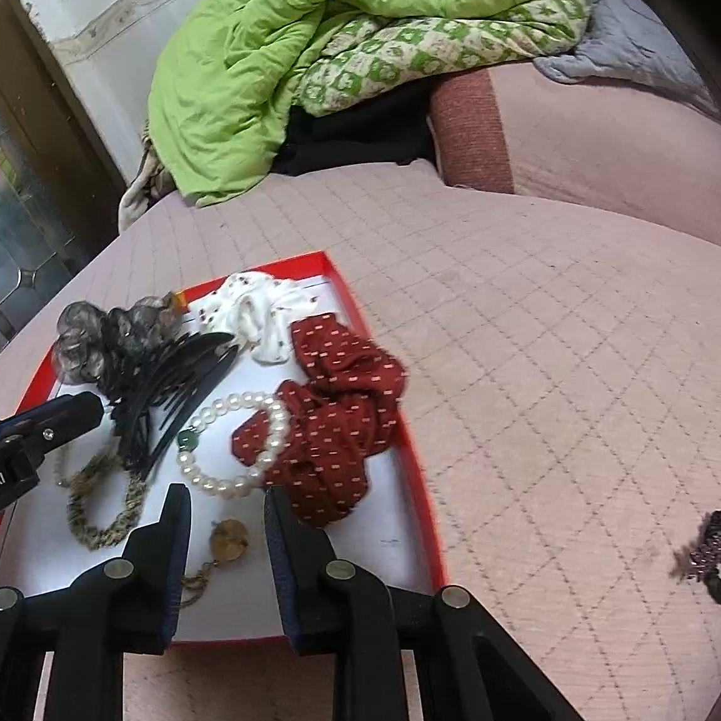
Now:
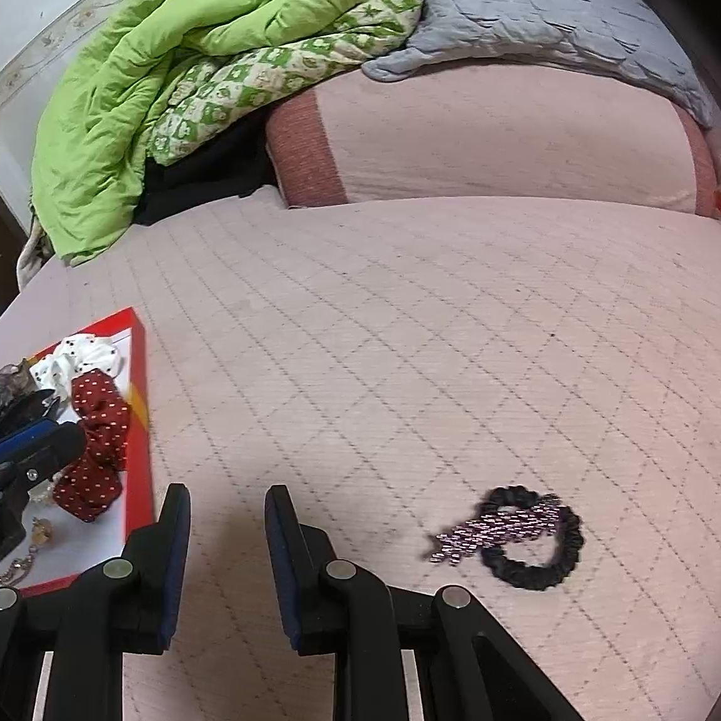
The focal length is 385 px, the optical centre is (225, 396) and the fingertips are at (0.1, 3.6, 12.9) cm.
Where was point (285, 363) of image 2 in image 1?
[529, 351]
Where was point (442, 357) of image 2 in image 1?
[661, 375]
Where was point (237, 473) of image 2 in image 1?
[510, 474]
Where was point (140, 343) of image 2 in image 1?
[346, 295]
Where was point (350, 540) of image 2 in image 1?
[623, 558]
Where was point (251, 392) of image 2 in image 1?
[502, 378]
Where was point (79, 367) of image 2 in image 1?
[272, 310]
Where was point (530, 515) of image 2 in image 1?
out of view
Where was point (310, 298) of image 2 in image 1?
[527, 284]
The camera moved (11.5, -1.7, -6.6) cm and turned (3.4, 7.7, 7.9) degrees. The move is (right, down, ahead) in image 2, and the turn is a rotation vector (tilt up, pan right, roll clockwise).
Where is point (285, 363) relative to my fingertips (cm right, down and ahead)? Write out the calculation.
Same point in image 1: (529, 351)
Lens distortion: too large to triangulate
Estimated depth ≈ 27.6 cm
Right of the camera = (x - centre x) × depth / focal length = (285 - 225) × 27.6 / 385 = 4.3 cm
Down from the camera = (y - centre y) × depth / focal length = (363 - 396) × 27.6 / 385 = -2.4 cm
Offset = (right, down, depth) - fingertips = (4.3, -2.4, 27.6) - (0.1, 3.6, 12.9) = (4.2, -6.0, 14.7) cm
Between the fingers? no
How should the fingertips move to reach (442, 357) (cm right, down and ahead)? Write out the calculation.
Same point in image 1: (661, 375)
Lens distortion: too large to triangulate
Estimated depth ≈ 22.4 cm
Right of the camera ≈ 14.3 cm
Down from the camera ≈ -2.6 cm
Offset = (right, down, depth) - fingertips = (14.3, -2.6, 22.4) - (0.1, 3.6, 12.9) = (14.2, -6.2, 9.5) cm
Between the fingers? no
